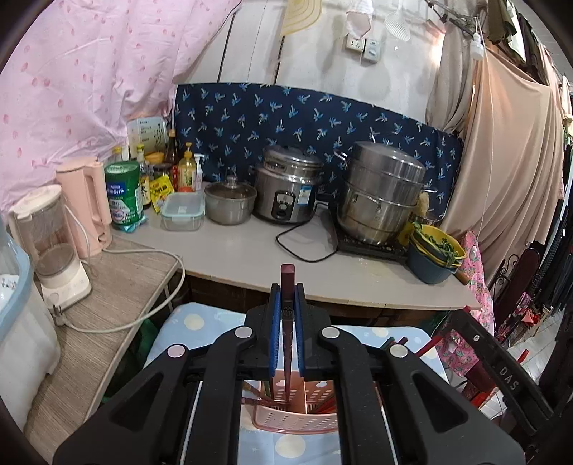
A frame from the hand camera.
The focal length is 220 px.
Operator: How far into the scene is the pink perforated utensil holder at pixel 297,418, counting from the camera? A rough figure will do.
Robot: about 8 inches
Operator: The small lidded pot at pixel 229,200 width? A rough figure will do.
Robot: about 7 inches
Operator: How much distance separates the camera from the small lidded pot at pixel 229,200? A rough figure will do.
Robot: about 27 inches
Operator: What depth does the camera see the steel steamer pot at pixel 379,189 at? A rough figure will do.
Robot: about 24 inches
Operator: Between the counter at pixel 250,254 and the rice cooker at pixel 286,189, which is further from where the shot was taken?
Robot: the rice cooker
